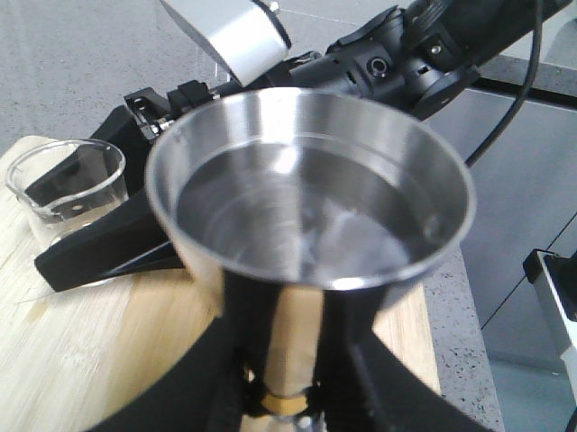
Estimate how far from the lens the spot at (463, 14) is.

0.237 m

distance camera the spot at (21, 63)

0.419 m

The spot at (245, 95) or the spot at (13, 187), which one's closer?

the spot at (245, 95)

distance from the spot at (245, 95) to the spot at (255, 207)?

0.024 m

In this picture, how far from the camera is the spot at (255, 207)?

0.096 m

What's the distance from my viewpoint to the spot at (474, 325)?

0.277 m

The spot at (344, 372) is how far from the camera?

0.090 m

